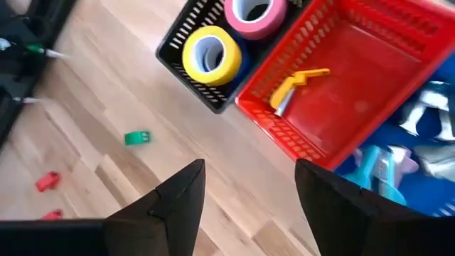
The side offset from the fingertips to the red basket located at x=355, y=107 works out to 115 mm right.
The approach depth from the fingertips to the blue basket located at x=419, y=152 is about 88 mm.
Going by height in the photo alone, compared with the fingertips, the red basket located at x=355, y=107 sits higher.
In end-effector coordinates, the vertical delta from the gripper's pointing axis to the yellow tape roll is 40 mm up.
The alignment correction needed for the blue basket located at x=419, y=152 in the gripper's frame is 157 mm right and 36 mm down.
